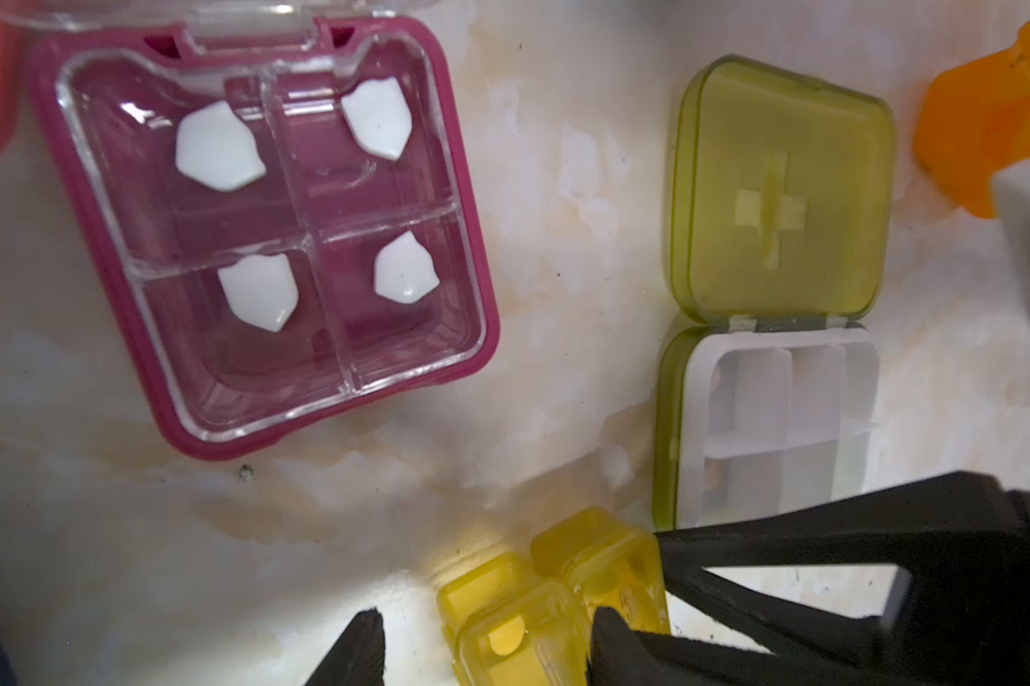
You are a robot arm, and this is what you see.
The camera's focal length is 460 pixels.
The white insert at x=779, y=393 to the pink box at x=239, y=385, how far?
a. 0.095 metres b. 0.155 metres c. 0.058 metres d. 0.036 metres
b
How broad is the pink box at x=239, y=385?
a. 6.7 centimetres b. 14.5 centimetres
a
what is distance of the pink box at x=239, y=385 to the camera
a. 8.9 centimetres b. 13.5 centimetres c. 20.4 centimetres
a
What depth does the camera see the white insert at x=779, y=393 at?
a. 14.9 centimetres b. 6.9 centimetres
a
